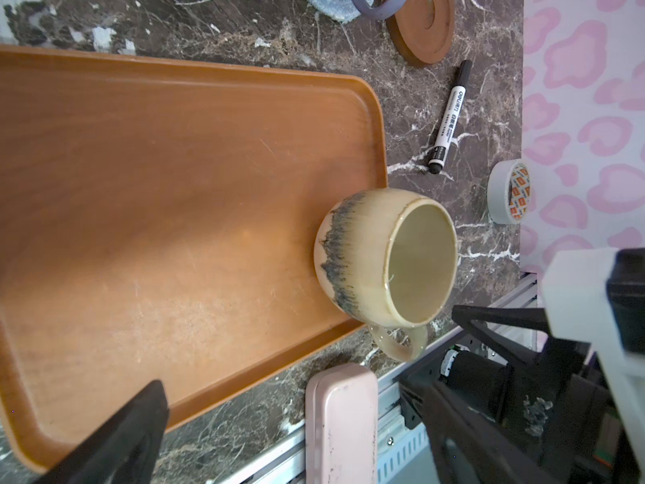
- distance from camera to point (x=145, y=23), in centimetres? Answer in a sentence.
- Seen from the camera, point (x=145, y=23) lies at a depth of 15.9 cm.
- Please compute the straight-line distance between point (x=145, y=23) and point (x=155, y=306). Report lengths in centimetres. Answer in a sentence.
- The straight-line distance between point (x=145, y=23) and point (x=155, y=306) is 17.1 cm.
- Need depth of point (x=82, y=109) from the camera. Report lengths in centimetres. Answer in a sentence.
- The estimated depth of point (x=82, y=109) from the camera is 14.0 cm.
